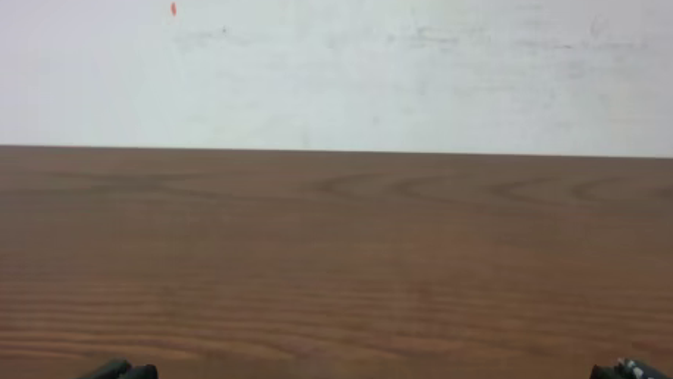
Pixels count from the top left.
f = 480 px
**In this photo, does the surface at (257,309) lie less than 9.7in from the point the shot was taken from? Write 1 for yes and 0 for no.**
0

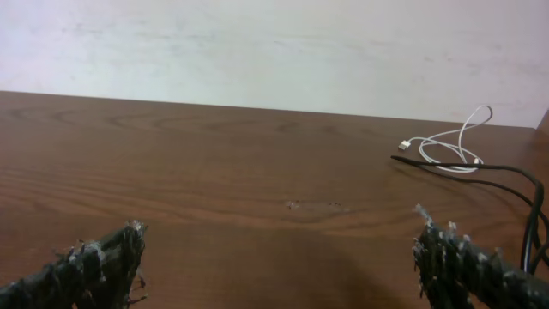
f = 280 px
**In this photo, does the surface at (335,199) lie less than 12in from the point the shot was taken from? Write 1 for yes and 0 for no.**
0

